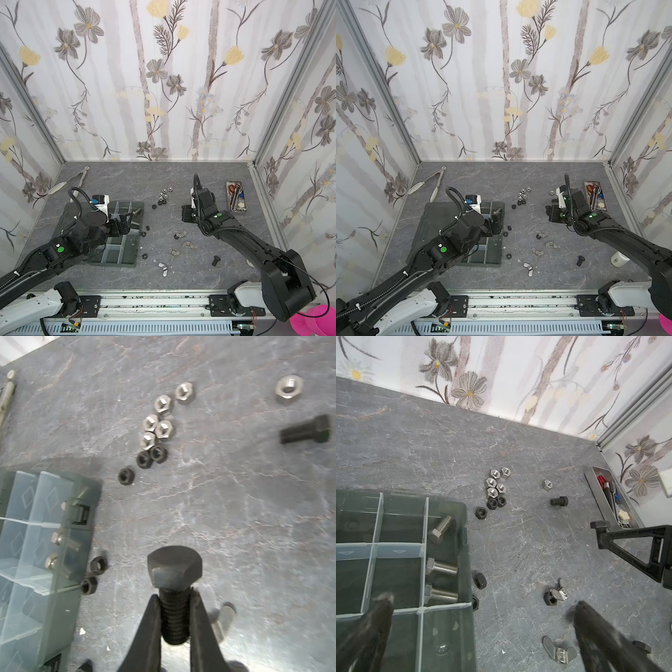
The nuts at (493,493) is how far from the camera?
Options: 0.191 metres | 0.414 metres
0.414 metres
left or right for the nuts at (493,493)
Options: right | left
right
